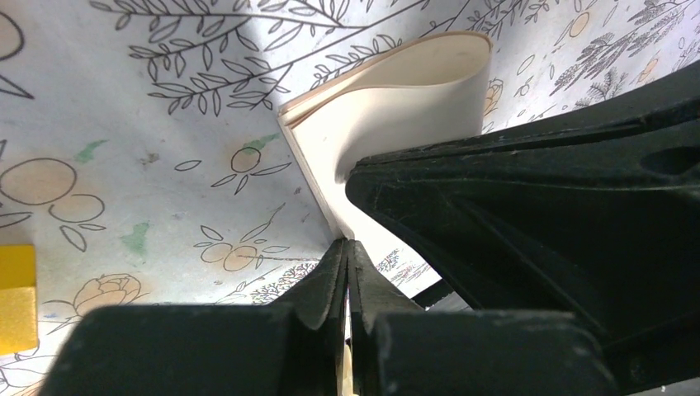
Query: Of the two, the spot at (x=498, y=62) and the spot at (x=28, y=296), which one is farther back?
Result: The spot at (x=498, y=62)
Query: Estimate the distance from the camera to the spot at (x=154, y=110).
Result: 2.9 inches
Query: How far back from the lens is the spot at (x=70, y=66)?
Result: 2.4 inches
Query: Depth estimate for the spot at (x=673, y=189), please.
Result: 2.5 inches
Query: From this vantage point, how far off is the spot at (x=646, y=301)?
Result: 3.0 inches
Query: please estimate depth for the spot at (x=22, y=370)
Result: 4.1 inches
